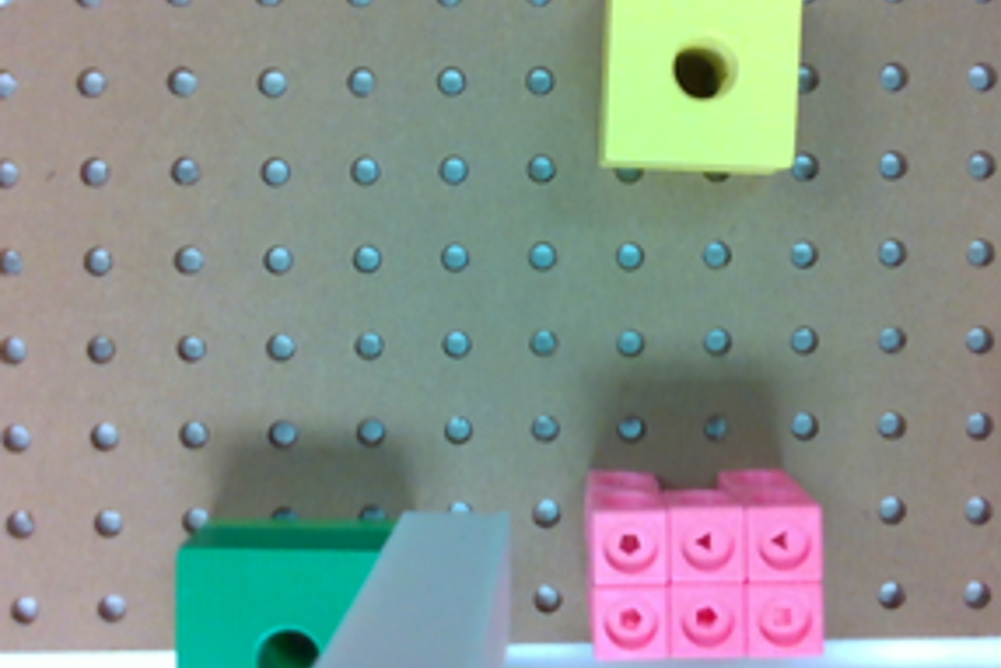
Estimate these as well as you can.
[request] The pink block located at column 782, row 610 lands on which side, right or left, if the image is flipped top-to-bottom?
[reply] right
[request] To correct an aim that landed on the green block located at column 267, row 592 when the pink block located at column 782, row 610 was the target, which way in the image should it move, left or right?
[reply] right
